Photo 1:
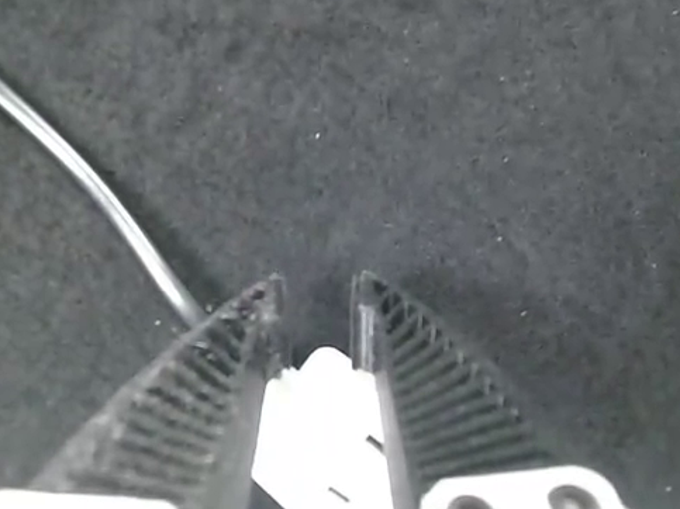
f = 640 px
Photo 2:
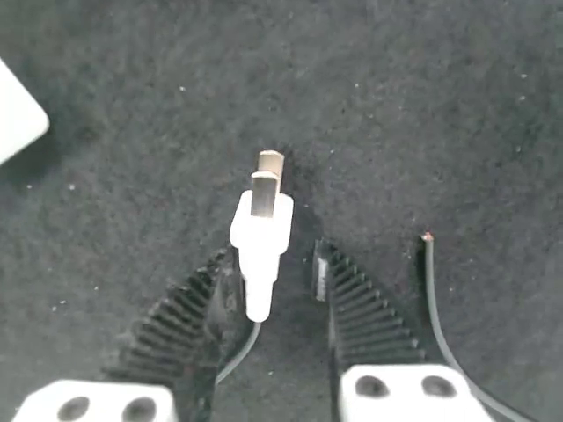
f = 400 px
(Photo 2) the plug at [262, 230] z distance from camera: 104 mm
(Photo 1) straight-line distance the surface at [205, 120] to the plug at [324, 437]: 71 mm
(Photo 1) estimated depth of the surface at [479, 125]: 143 mm
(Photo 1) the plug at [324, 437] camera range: 130 mm
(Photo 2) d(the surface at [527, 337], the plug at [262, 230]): 113 mm
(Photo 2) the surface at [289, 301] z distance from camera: 132 mm
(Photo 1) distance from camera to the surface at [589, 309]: 149 mm
